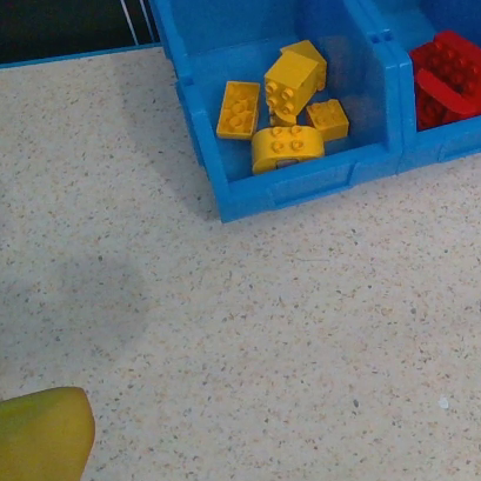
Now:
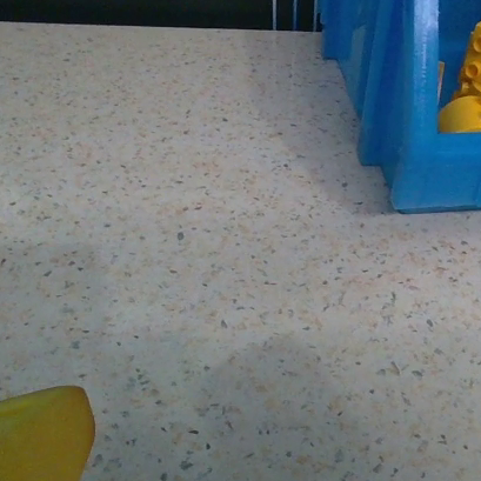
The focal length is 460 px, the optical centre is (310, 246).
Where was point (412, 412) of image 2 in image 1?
[240, 338]
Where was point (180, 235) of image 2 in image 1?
[100, 259]
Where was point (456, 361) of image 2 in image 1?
[264, 306]
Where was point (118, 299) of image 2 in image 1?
[73, 307]
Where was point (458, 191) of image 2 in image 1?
[255, 209]
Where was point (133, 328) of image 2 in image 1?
[87, 323]
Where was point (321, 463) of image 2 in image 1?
[196, 372]
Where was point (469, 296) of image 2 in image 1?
[274, 265]
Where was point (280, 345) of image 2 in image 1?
[169, 315]
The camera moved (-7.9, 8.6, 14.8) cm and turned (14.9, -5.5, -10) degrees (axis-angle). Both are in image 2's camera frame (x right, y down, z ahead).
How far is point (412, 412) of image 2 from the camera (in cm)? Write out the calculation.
Same point in image 1: (240, 338)
Lens distortion: small
Without the rotation = (240, 338) rotated by (-14.9, 5.5, 10) degrees = (254, 459)
Shift in x = 254 - 412 = -158 px
Pixels from centre = 254 - 310 = -56 px
Depth = (focal length * move right - pixels from centre * move ahead) / shift = (460 * (-7.9) - (-56) * 14.8) / (-158) = (-3634 - (-828.8)) / (-158) = -2805.2 / (-158) = 17.8 cm
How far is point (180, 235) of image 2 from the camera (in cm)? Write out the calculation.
Same point in image 1: (100, 259)
Lens distortion: small
Without the rotation = (100, 259) rotated by (-14.9, 5.5, 10) degrees = (136, 345)
Shift in y = 345 - 235 = 110 px
Pixels from centre = 345 - 246 = 99 px
Depth = (focal length * move down - pixels from centre * move ahead) / shift = (460 * 8.6 - 99 * 14.8) / 110 = (3956 - 1465.2) / 110 = 2490.8 / 110 = 22.6 cm
